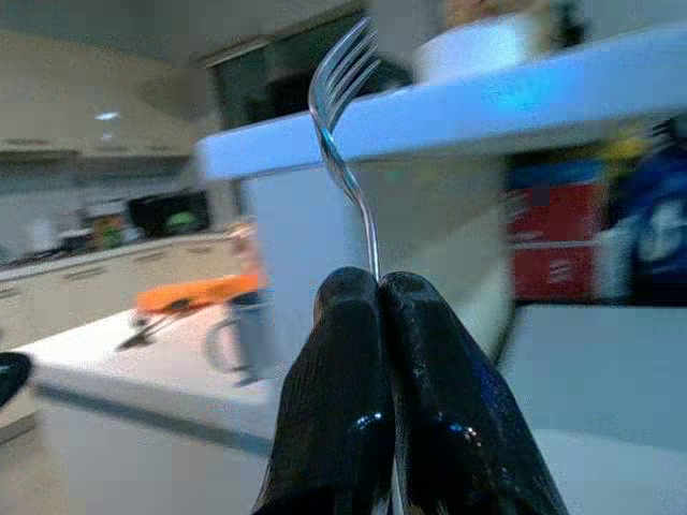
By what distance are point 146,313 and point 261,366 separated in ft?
1.532

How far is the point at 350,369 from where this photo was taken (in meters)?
0.063

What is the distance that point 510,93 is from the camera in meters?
0.244

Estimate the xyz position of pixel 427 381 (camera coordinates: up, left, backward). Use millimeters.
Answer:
(-18, -12, -61)

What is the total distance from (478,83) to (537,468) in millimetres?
233

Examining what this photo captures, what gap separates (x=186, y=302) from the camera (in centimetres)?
83.6

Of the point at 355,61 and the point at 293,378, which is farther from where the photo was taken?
the point at 355,61

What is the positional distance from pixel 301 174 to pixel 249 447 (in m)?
0.258

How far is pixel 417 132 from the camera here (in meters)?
0.265

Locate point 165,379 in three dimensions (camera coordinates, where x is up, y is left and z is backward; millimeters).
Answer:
(-140, 196, -483)

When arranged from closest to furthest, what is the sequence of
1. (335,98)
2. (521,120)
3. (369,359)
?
(369,359), (335,98), (521,120)

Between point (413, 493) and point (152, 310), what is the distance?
815 millimetres

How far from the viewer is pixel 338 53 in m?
0.123

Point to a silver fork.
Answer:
[324, 105]

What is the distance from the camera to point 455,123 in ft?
0.843

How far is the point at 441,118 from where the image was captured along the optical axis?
0.850 ft

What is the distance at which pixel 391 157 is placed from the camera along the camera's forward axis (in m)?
0.289

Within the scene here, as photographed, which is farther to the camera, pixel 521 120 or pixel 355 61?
pixel 521 120
